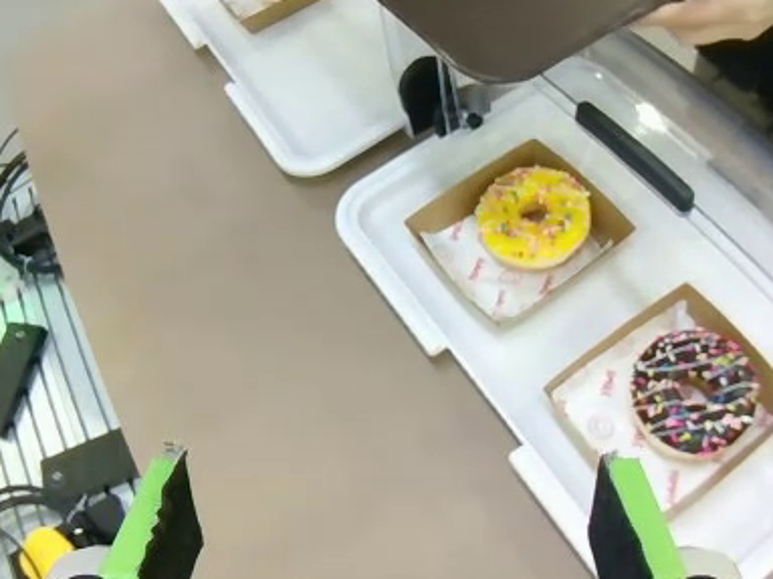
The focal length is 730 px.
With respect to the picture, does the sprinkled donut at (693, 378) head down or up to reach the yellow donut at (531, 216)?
up
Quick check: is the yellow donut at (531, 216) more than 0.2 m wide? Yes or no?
no
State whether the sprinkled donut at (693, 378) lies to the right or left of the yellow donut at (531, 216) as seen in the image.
right
